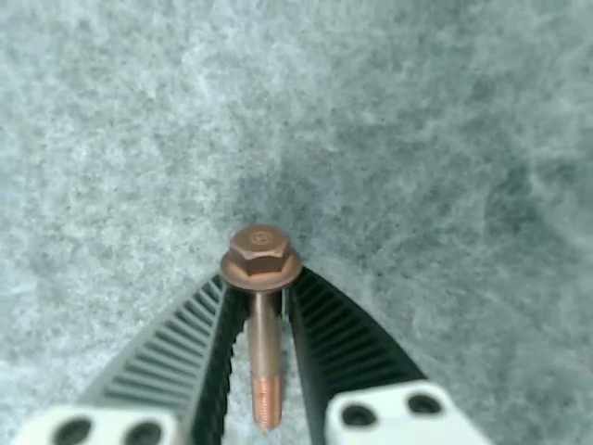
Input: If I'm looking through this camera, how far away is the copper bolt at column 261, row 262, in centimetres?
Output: about 11 centimetres
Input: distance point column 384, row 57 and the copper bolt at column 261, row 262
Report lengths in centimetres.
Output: about 7 centimetres
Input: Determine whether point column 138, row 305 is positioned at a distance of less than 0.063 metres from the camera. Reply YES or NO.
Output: NO
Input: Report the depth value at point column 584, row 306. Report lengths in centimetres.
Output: about 13 centimetres
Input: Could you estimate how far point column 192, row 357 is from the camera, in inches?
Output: about 4 inches
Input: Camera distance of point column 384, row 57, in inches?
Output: about 5 inches
